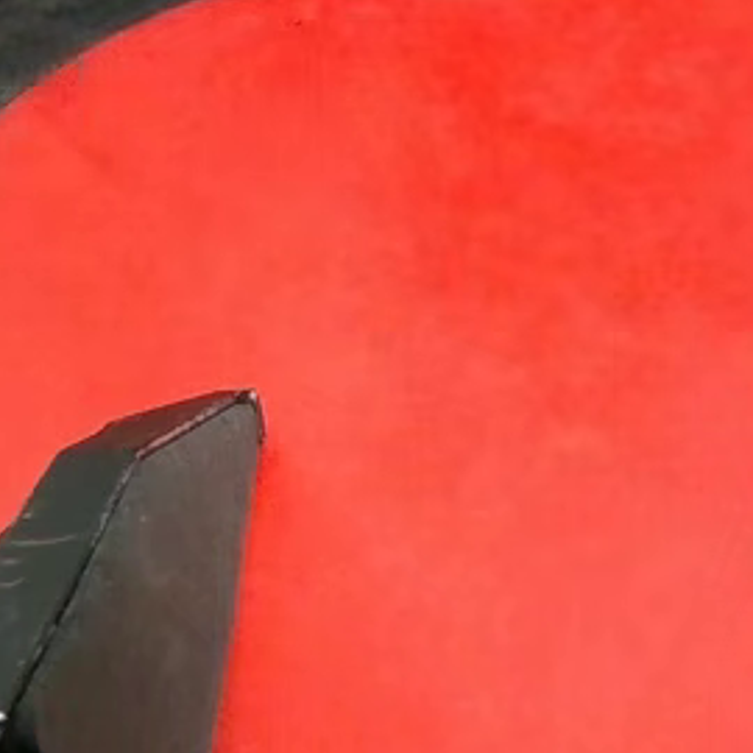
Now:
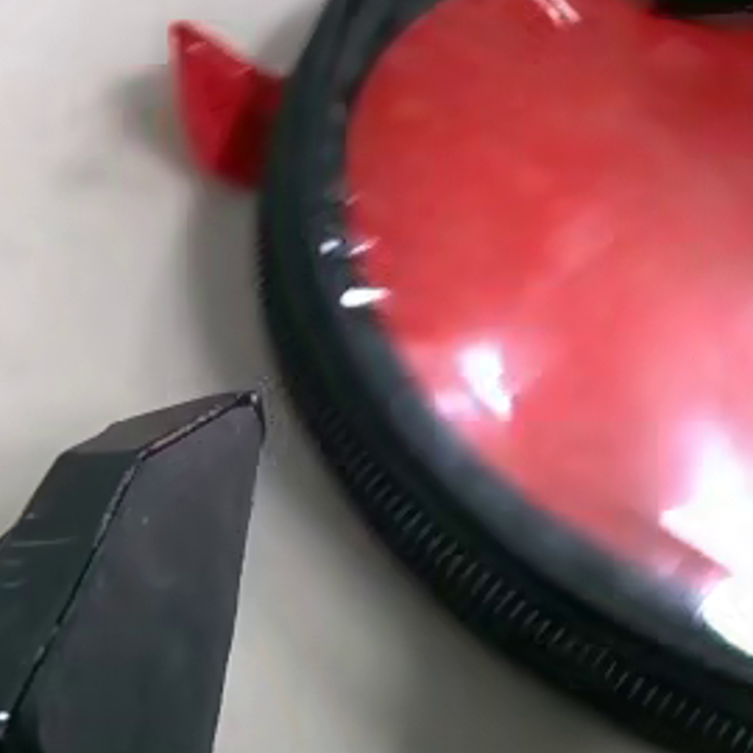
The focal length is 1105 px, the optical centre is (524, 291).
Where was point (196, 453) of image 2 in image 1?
on the gripper
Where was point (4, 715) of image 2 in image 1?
on the gripper
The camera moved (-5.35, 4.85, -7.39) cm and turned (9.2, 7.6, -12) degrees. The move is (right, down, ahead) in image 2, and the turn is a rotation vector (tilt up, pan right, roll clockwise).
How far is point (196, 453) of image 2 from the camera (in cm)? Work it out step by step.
Same point in image 1: it moves with the camera, so can't triangulate
Estimated depth ≈ 8.7 cm
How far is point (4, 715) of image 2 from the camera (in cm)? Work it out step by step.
Same point in image 1: it moves with the camera, so can't triangulate
Estimated depth ≈ 5.8 cm
